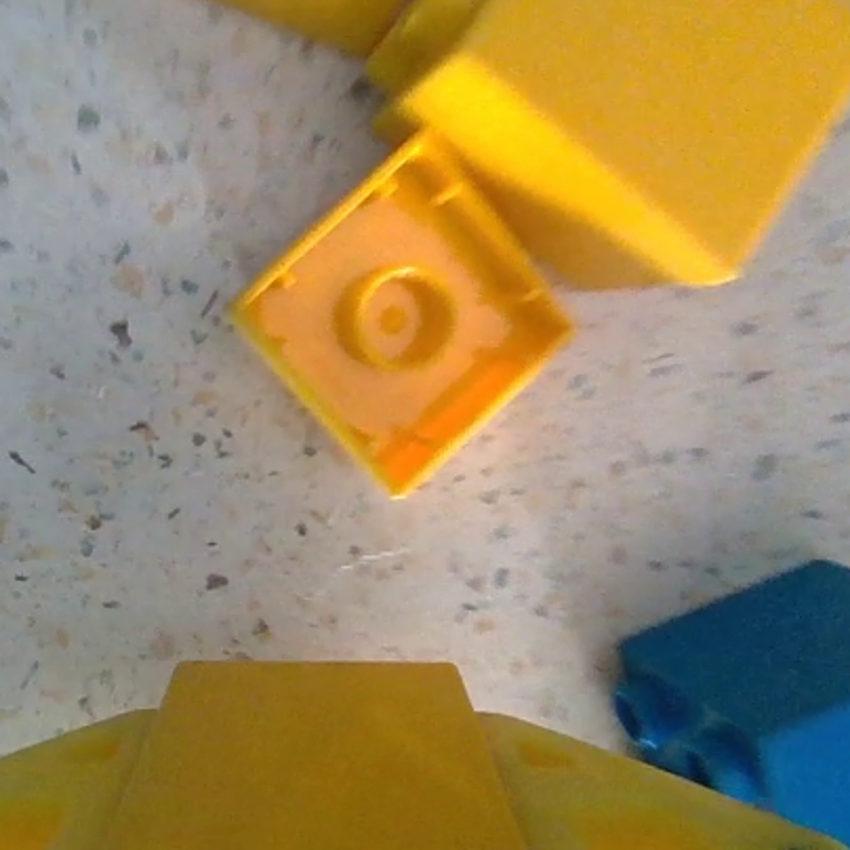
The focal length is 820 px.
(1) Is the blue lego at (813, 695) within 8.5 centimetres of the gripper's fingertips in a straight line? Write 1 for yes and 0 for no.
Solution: 1
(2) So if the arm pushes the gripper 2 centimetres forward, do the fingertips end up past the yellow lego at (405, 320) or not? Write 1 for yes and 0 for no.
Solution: 0
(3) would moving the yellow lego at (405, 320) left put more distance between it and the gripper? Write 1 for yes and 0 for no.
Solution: 0
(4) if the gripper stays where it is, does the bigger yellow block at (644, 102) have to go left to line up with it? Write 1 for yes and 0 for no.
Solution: 1
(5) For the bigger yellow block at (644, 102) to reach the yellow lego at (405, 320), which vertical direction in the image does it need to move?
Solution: down
